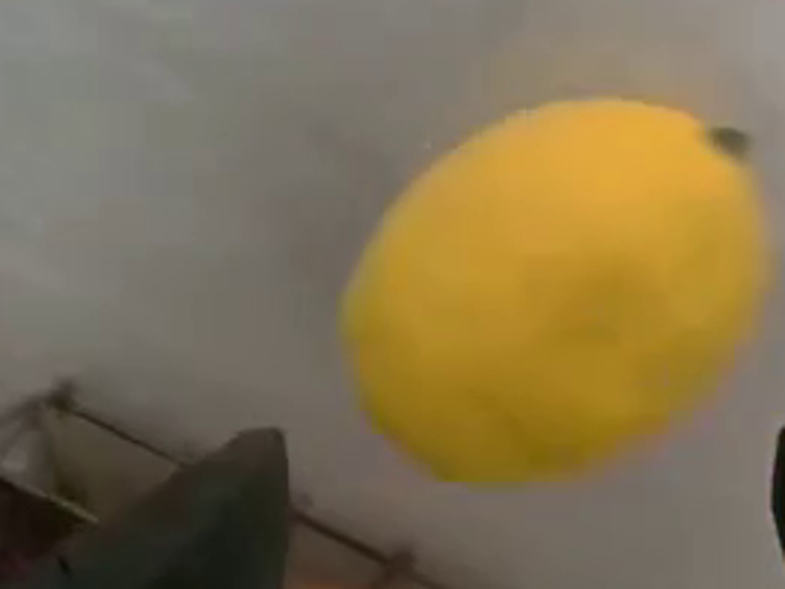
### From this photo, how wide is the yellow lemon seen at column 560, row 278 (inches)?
2.7in.

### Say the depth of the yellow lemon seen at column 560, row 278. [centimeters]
13.4cm.

